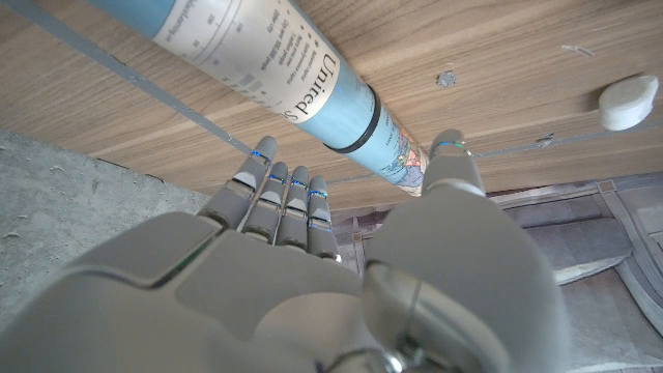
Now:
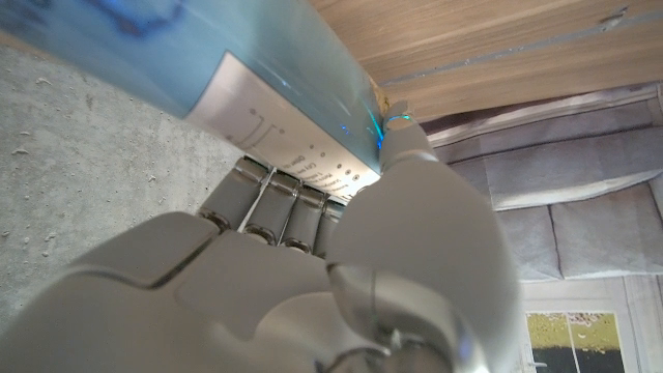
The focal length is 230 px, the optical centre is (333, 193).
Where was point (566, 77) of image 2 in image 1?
[522, 175]
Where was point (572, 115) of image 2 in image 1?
[534, 205]
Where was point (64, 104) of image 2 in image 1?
[70, 188]
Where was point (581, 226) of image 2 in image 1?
[567, 312]
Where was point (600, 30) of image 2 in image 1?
[538, 146]
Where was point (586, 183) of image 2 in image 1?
[561, 268]
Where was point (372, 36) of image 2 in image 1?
hidden
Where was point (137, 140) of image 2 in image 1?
[131, 220]
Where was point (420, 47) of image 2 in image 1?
hidden
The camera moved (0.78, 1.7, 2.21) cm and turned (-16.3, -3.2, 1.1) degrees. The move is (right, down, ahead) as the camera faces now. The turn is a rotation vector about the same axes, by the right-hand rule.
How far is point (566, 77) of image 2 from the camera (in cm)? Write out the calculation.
In image 1: (522, 175)
Lens distortion: small, but non-square pixels can throw off triangulation
Depth ~ 41.4 cm
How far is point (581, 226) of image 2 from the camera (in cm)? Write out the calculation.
In image 1: (567, 312)
Lens distortion: small, but non-square pixels can throw off triangulation
Depth ~ 48.5 cm
